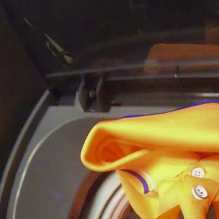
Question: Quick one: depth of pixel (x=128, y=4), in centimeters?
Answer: Approximately 17.8 cm.

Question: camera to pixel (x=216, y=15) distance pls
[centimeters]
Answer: The camera is 14.7 cm from pixel (x=216, y=15).

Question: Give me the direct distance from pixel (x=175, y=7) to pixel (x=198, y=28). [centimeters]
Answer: The distance is about 3.0 cm.

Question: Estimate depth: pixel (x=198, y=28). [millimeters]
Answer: Close to 165 mm.

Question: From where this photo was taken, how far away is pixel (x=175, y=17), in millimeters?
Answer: Close to 167 mm.

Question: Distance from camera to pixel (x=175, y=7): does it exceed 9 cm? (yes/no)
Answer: yes

